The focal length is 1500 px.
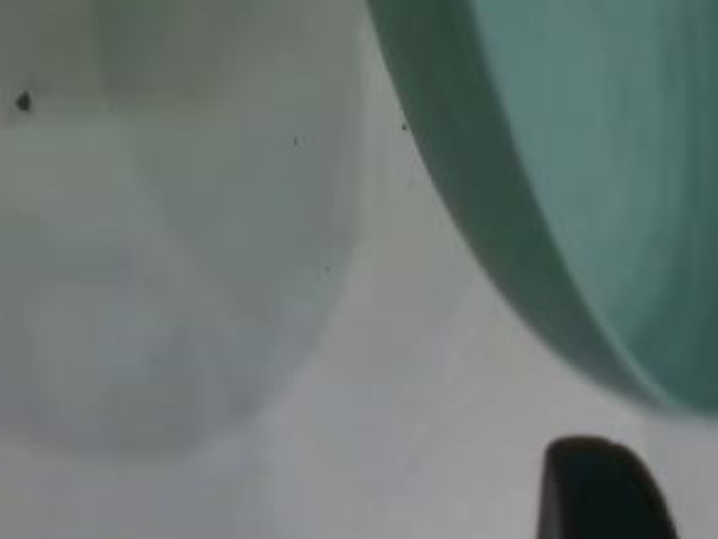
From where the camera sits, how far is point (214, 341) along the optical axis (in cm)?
36.5

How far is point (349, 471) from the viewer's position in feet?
1.32

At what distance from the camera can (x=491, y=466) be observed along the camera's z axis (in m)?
0.46

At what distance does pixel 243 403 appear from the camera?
37.1 cm

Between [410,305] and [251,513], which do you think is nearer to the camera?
[251,513]

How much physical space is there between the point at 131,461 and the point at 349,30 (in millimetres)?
154

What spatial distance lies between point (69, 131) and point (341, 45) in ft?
0.38

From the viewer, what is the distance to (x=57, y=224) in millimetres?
329

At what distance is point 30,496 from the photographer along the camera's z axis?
312 mm

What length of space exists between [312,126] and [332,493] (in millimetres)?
99

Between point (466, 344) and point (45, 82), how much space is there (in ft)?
0.58

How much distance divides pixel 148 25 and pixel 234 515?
121 mm

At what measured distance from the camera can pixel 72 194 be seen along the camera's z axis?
333 mm

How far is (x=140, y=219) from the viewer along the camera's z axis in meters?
0.35

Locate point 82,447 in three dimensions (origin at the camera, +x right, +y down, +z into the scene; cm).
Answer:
(-6.0, 3.9, 32.6)

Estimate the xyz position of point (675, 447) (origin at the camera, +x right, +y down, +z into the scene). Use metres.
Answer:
(0.118, 0.066, 0.574)

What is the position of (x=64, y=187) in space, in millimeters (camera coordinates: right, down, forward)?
(-66, -18, 332)

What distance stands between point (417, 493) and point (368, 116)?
10.9cm

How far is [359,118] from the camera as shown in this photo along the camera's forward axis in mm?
428
